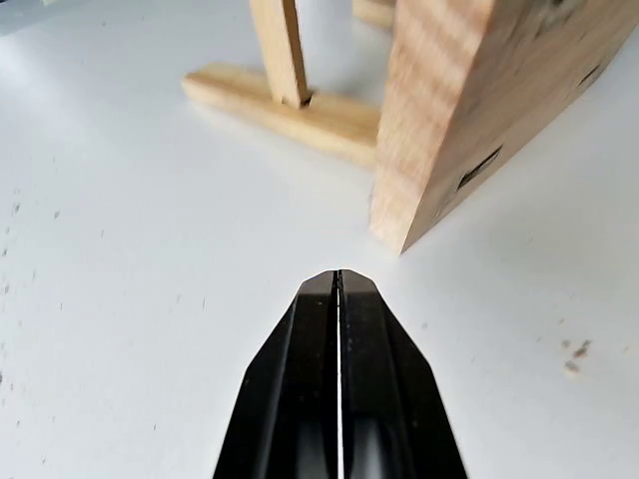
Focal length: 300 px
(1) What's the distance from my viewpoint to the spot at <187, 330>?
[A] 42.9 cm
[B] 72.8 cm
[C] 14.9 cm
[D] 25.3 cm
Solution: [C] 14.9 cm
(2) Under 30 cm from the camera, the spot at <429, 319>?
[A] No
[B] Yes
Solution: [B] Yes
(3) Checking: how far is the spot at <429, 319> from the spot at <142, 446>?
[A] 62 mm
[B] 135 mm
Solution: [B] 135 mm
